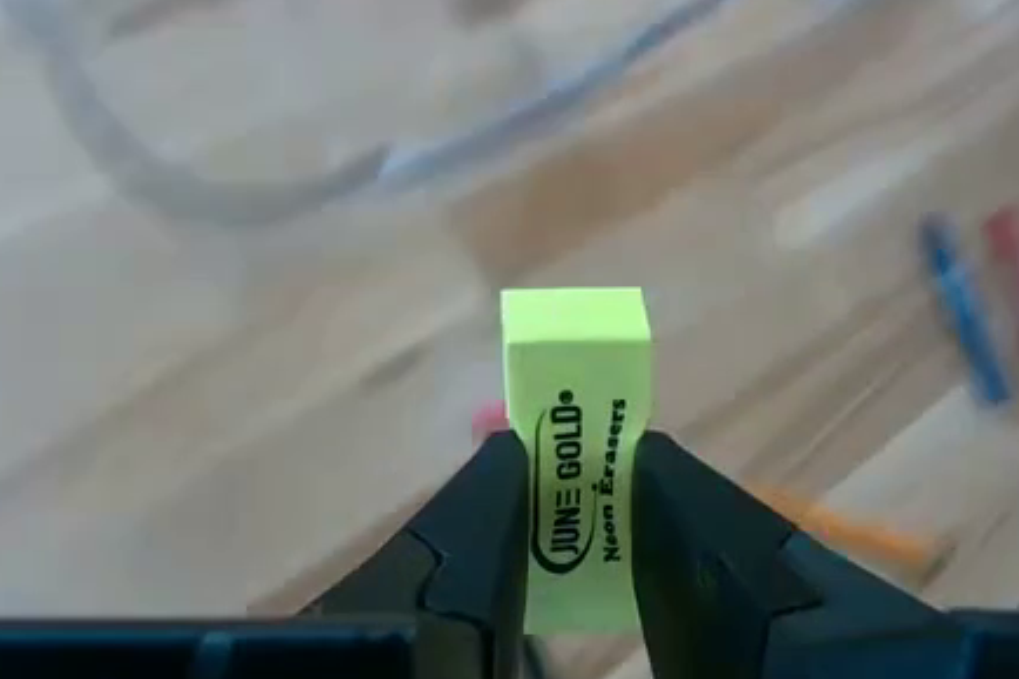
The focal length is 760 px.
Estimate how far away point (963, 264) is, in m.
0.344
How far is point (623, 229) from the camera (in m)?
0.296
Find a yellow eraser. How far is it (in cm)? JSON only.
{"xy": [578, 414], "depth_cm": 9.8}
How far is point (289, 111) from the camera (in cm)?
26.5
